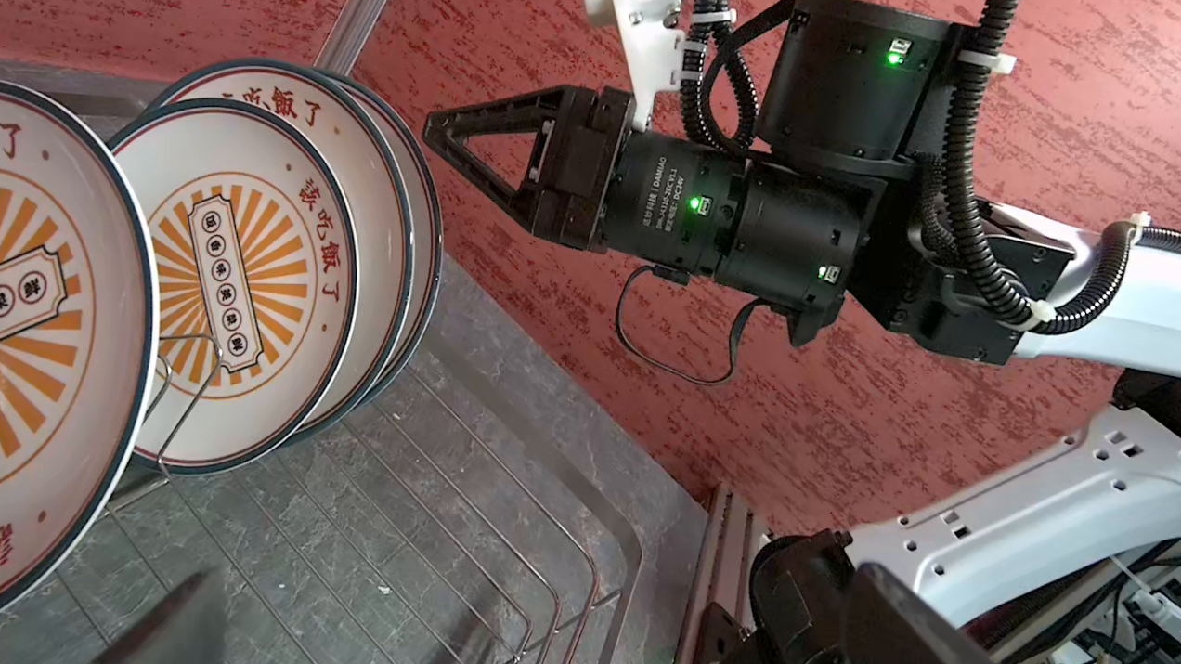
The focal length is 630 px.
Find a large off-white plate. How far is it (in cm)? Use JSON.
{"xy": [248, 215], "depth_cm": 33.2}
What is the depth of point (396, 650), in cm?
34.8
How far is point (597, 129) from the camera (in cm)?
25.9
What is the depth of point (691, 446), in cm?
76.5
